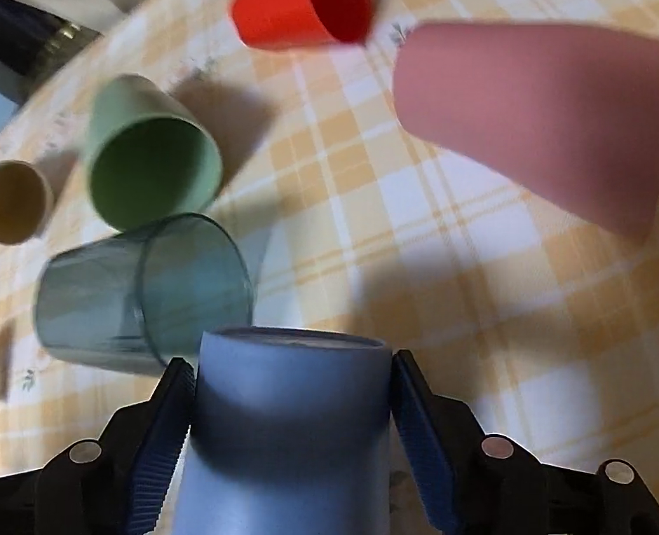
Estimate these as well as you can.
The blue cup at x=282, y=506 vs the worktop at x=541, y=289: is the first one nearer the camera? yes
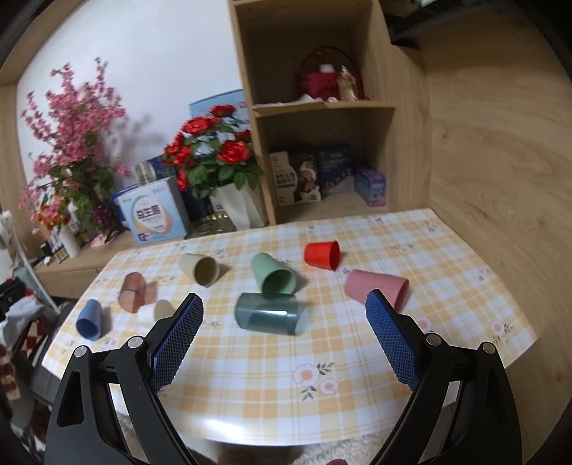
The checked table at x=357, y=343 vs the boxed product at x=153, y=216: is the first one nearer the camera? yes
